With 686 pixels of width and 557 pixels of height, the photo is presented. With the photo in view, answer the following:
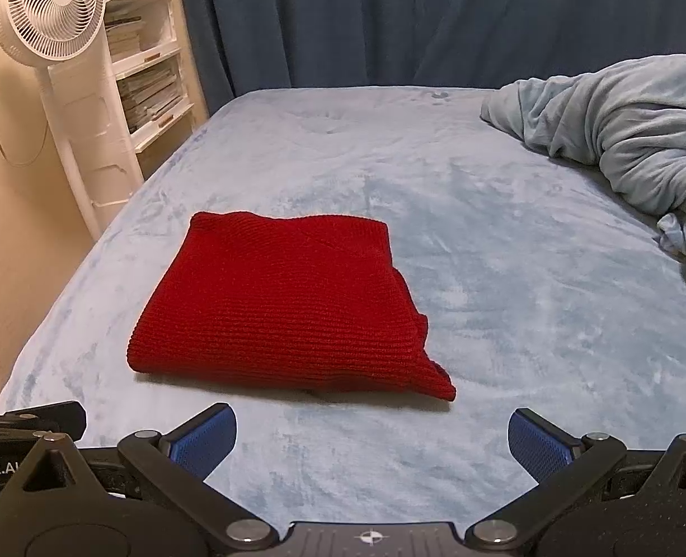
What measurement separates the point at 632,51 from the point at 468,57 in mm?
660

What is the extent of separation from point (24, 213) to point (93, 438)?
2.951 ft

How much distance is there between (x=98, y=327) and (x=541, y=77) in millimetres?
1509

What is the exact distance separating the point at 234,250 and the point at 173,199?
0.379 meters

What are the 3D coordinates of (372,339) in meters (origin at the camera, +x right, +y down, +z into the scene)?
(0.026, 0.055, 0.373)

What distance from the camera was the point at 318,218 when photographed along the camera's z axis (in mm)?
529

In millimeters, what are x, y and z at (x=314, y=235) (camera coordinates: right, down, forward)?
(-35, -53, 504)

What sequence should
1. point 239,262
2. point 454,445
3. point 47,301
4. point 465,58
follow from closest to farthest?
point 454,445
point 239,262
point 47,301
point 465,58

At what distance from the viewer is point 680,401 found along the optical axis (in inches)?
13.25

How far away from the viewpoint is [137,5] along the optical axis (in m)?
1.027

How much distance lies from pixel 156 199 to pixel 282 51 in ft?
2.755

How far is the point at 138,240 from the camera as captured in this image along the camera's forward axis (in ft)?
2.205

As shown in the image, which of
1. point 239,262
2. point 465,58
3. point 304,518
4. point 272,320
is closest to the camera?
point 304,518

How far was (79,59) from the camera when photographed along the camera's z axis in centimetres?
85.2

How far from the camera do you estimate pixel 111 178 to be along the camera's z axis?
3.661ft

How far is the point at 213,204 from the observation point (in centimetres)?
75.1

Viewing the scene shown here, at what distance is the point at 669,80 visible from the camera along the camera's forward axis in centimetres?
50.1

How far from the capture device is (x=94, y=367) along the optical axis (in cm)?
44.7

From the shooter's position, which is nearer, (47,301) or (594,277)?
(594,277)

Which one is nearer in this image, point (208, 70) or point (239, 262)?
point (239, 262)

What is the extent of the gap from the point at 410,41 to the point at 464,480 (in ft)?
4.556

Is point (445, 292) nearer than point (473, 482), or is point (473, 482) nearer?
point (473, 482)

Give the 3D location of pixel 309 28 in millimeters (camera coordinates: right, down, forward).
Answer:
(-130, -862, 1246)
